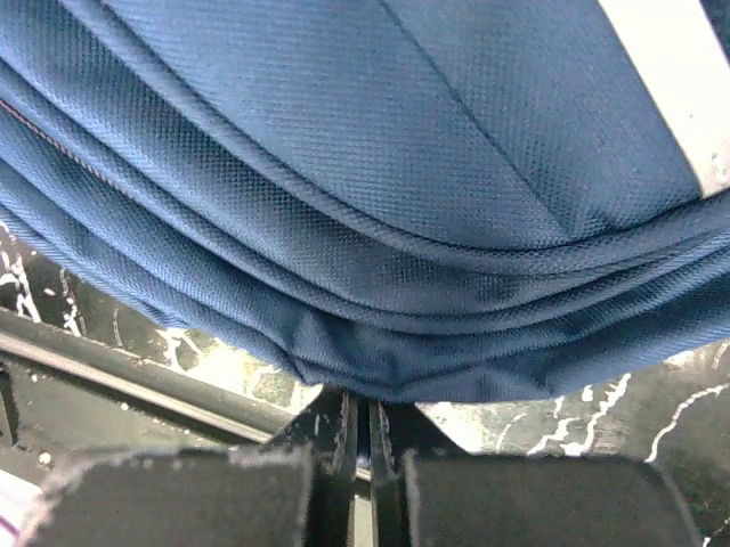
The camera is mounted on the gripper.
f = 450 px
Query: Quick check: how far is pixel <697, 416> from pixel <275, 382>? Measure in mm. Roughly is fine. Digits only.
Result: 197
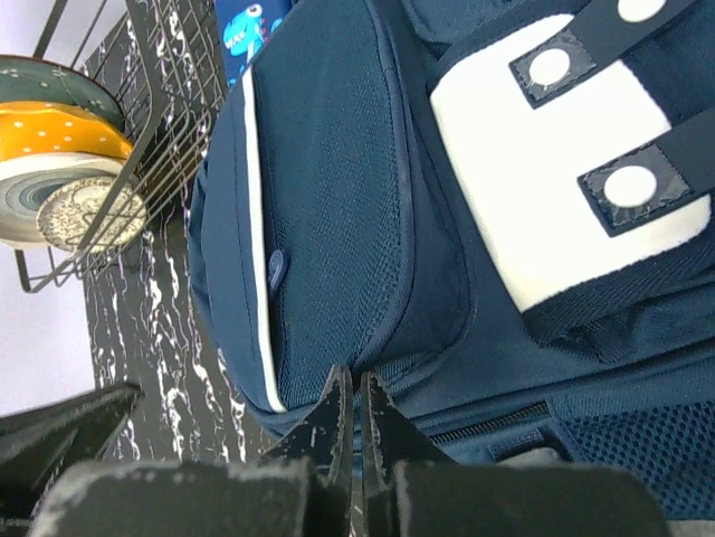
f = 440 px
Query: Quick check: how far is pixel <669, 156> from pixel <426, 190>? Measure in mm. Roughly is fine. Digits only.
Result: 78
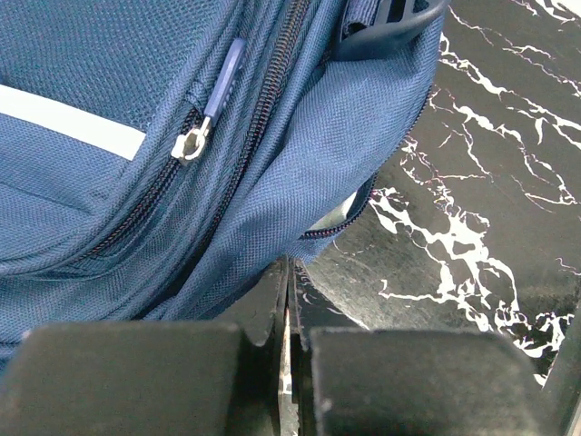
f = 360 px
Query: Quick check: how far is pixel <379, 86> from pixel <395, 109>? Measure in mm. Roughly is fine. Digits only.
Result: 9
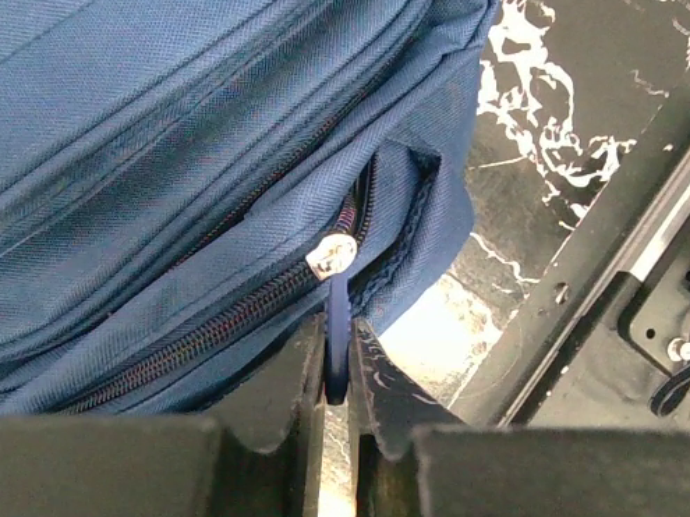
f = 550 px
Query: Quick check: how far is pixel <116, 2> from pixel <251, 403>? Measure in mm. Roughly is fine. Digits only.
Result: 108
